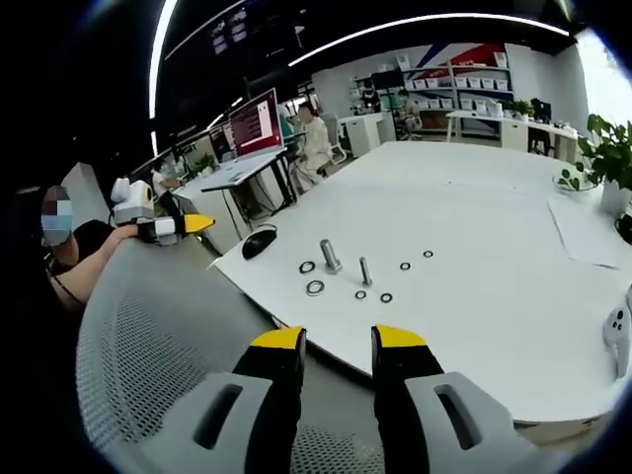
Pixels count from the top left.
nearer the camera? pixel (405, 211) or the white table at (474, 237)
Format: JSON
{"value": "white table at (474, 237)"}

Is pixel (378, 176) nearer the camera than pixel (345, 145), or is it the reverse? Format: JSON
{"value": "pixel (378, 176)"}

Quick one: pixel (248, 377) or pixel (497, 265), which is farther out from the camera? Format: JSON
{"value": "pixel (497, 265)"}

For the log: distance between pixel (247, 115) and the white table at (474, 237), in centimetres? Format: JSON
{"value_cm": 91.9}

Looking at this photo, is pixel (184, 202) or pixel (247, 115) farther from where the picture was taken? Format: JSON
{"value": "pixel (184, 202)"}

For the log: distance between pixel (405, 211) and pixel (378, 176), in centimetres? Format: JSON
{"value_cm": 28.9}

